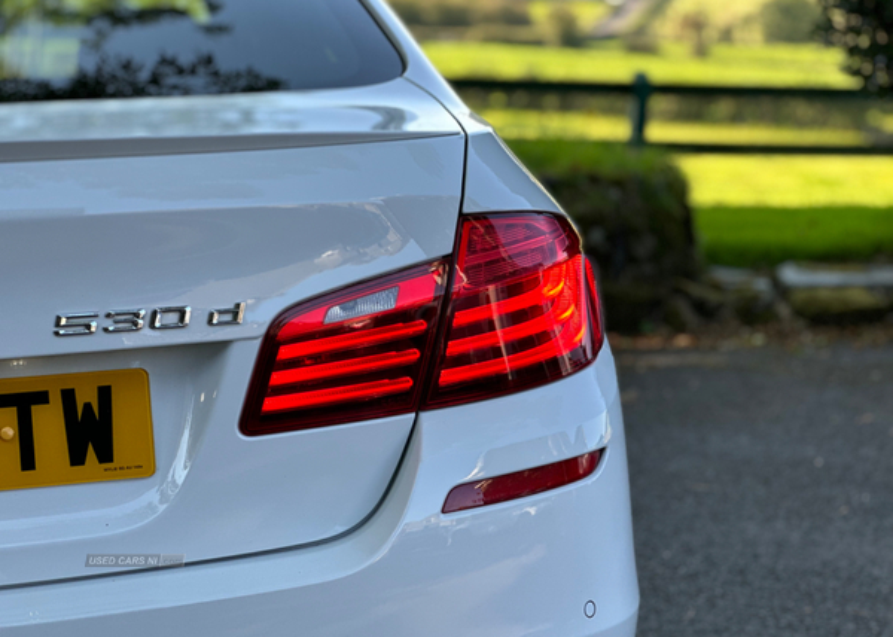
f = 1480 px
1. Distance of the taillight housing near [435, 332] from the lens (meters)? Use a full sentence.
The taillight housing near [435, 332] has a depth from the camera of 1.48 m.
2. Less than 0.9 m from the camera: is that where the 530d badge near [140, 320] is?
No
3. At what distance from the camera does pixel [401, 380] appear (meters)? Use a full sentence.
From the lens, pixel [401, 380] is about 1.47 m away.
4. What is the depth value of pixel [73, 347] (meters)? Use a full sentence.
Pixel [73, 347] sits 1.42 m from the camera.
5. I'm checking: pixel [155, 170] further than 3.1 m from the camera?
No
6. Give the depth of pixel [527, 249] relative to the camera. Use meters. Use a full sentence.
Pixel [527, 249] appears at a camera distance of 1.51 m.
